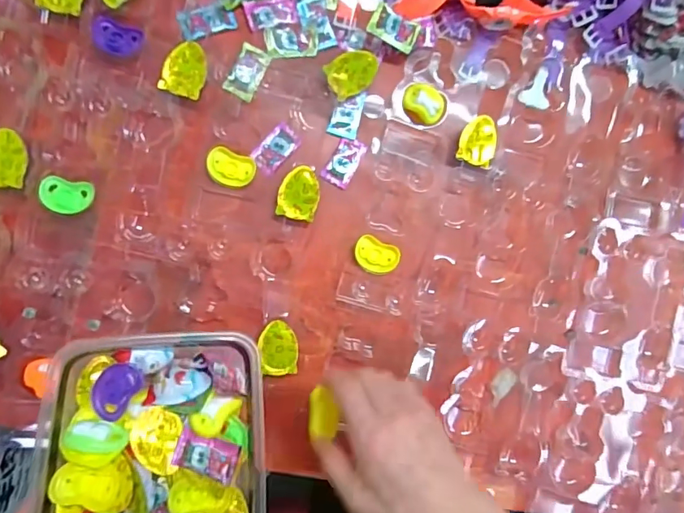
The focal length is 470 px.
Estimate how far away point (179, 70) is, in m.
0.45
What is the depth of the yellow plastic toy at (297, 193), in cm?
46.8
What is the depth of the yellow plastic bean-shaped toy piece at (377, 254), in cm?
48.2
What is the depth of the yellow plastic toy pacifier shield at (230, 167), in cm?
46.1
